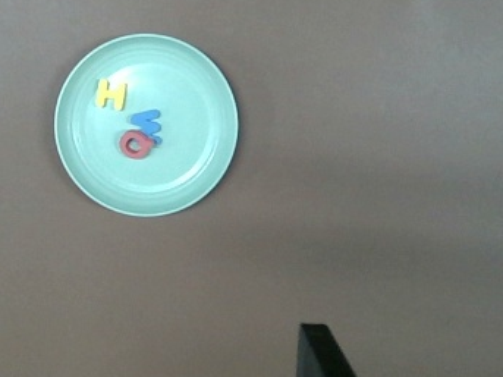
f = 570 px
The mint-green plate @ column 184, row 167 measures 20.3 centimeters across.
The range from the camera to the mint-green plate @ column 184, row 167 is 64.2 centimeters.
